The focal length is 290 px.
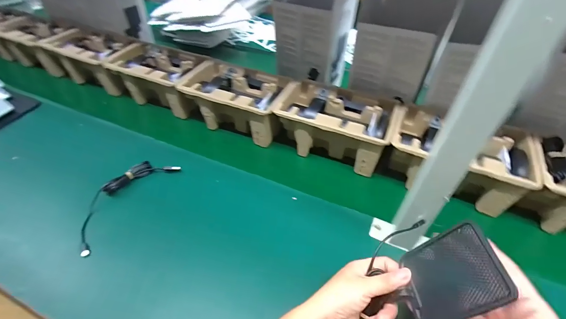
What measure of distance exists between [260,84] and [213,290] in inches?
18.47

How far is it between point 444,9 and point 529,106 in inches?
9.99

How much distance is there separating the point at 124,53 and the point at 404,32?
655 millimetres

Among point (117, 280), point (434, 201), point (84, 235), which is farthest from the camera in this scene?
point (117, 280)

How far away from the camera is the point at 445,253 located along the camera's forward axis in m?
0.325

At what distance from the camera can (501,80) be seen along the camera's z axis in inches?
9.88

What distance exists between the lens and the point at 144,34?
861mm

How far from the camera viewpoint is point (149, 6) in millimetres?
1214

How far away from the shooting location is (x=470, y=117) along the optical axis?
0.917 ft

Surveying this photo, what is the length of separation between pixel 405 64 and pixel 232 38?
2.153 ft

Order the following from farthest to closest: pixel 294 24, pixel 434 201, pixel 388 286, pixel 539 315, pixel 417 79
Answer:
1. pixel 294 24
2. pixel 417 79
3. pixel 434 201
4. pixel 388 286
5. pixel 539 315

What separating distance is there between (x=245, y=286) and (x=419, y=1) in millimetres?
723

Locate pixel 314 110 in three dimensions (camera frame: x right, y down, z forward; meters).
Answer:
(0.064, -0.100, 0.580)

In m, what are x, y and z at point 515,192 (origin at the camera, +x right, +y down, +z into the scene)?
(0.378, 0.053, 0.466)

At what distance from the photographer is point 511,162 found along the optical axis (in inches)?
18.93

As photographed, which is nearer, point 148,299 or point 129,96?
point 148,299

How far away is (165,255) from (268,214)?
238 millimetres

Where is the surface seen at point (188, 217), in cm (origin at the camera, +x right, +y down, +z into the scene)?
(-19.5, 12.0, 59.2)

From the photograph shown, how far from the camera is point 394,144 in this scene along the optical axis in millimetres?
500

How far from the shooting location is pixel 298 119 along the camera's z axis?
55.5 centimetres

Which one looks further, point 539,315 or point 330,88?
point 330,88

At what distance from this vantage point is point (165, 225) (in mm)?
573

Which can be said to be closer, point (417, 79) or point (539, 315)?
point (539, 315)
